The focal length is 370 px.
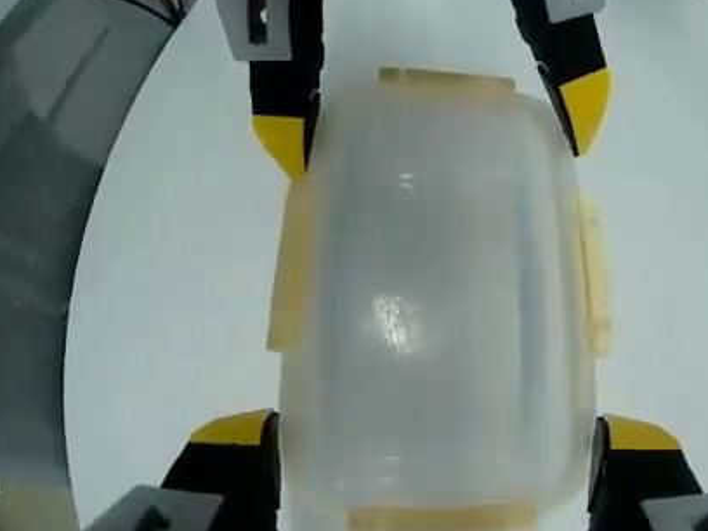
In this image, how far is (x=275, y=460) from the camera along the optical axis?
92 mm

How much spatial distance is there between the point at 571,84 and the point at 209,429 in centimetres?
15.5

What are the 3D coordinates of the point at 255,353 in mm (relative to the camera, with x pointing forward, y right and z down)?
(191, -54, 47)

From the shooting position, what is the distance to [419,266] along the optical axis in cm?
15.2

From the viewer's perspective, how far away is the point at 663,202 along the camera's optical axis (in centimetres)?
18.3

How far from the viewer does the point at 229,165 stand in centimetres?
22.8

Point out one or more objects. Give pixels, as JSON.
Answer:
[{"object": "clear plastic food container", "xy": [436, 301]}]

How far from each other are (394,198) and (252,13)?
0.099 meters

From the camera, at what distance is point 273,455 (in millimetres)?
91

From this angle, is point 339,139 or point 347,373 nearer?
point 347,373

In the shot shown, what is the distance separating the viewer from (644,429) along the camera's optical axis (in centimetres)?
7.1

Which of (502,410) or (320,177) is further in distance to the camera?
(320,177)

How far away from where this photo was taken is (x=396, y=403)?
0.457 ft

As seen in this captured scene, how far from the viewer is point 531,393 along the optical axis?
13.2 cm

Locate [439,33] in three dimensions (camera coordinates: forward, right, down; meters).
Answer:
(0.245, 0.061, -0.186)

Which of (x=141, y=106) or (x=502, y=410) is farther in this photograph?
(x=141, y=106)

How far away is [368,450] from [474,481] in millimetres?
45

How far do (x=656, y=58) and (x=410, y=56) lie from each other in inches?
10.11
